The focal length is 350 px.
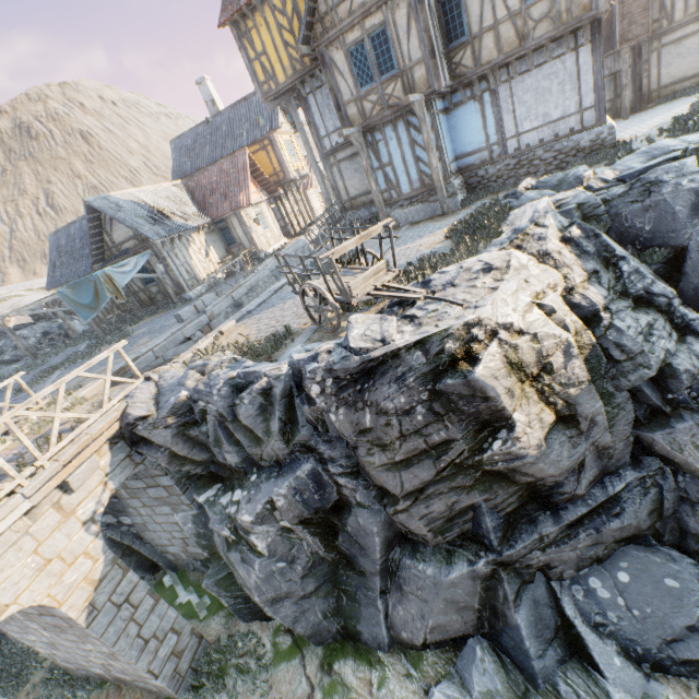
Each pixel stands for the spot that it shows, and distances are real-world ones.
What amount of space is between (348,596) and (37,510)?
20.9 feet

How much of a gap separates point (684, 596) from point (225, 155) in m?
30.3

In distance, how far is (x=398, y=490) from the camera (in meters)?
6.05

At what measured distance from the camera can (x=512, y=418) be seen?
5.62 meters

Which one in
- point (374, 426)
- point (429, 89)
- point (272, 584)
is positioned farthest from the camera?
point (429, 89)

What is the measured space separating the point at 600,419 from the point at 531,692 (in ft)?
17.4

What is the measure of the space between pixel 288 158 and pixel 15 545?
2614 centimetres

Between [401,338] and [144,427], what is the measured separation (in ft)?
19.2

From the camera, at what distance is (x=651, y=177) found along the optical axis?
7980 mm

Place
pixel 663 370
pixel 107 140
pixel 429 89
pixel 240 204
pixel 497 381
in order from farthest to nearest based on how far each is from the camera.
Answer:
pixel 107 140, pixel 240 204, pixel 429 89, pixel 663 370, pixel 497 381

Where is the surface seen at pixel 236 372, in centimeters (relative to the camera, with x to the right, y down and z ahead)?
(-231, 48, 713)

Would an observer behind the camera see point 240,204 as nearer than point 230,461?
No

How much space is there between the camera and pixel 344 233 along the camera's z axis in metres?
18.7

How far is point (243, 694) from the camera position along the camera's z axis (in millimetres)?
7918

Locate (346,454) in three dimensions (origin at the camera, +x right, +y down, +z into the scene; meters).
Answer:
(-0.05, 1.96, 6.50)

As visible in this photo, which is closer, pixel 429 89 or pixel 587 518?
pixel 587 518

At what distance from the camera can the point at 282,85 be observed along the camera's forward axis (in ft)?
51.0

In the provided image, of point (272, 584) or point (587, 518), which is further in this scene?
point (272, 584)

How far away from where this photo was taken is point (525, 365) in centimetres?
551

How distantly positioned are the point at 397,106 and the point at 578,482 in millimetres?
13128

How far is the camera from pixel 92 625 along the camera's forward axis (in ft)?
22.3

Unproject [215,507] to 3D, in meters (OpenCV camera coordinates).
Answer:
(-3.13, 3.69, 8.18)

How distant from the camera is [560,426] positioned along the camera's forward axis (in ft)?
20.2
